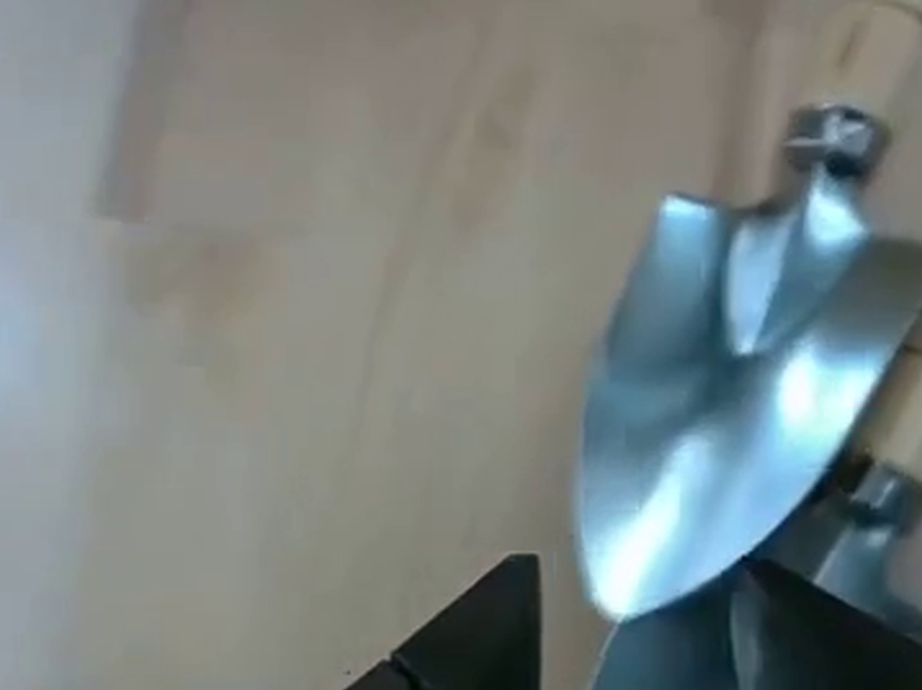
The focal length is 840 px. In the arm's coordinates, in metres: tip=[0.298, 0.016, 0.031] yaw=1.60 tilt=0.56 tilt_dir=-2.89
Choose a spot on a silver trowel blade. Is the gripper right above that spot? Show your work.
Silver trowel blade: at (745, 397)
Going straight down, the gripper lands at: (644, 591)
Error right in the picture ≈ 0.015 m
Error up in the picture ≈ 0.028 m
Picture right, in the arm's axes = (cos(yaw), sin(yaw)) = (cos(1.60), sin(1.60)) = (-0.029, 1.000)
Picture up, in the arm's axes = (-sin(yaw), cos(yaw)) = (-1.000, -0.029)
Move = error right × picture right + error up × picture up = 0.015 × (-0.029, 1.000) + 0.028 × (-1.000, -0.029) = (-0.028, 0.014) m
Target = tip + move = (0.298, 0.016) + (-0.028, 0.014) = (0.270, 0.030) m
Length of the move = √((-0.028)² + 0.014²) = 0.031 m
Lined up (within 0.02 m)? 0.031 ≥ 0.02, so no
